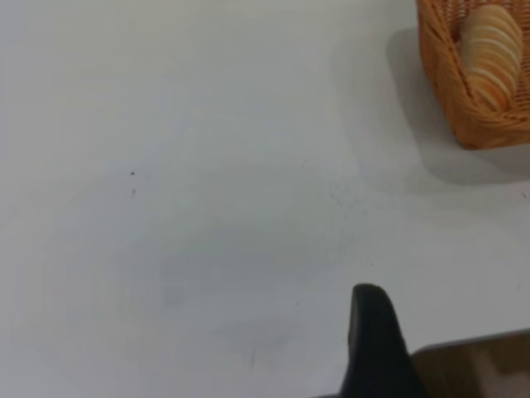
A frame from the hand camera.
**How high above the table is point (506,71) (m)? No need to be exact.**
0.07 m

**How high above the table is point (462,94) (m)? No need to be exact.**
0.10 m

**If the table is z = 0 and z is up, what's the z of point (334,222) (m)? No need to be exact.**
0.00 m

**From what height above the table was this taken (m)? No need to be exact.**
0.43 m

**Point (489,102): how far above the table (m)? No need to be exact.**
0.07 m

